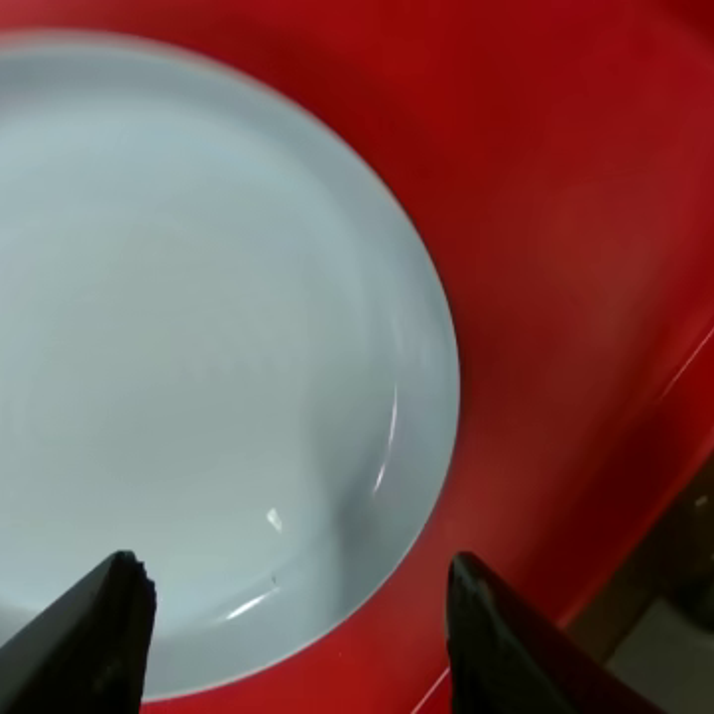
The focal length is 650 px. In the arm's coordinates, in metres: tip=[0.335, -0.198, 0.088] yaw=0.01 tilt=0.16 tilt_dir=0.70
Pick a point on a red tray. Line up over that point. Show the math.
Red tray: at (629, 149)
Spot straight below the gripper: (254, 361)
Error right in the image ≈ 0.103 m
Error up in the image ≈ 0.059 m
Image right, in the arm's axes = (cos(yaw), sin(yaw)) = (cos(0.01), sin(0.01)) = (1.000, 0.010)
Image up, in the arm's axes = (-sin(yaw), cos(yaw)) = (-0.010, 1.000)
Move = error right · image right + error up · image up = 0.103 · (1.000, 0.010) + 0.059 · (-0.010, 1.000) = (0.102, 0.060) m
New position = tip + move = (0.335, -0.198) + (0.102, 0.060) = (0.437, -0.138) m
Length of the move = √(0.102² + 0.060²) = 0.118 m
Already lined up (within 0.02 m)? 0.118 ≥ 0.02, so no
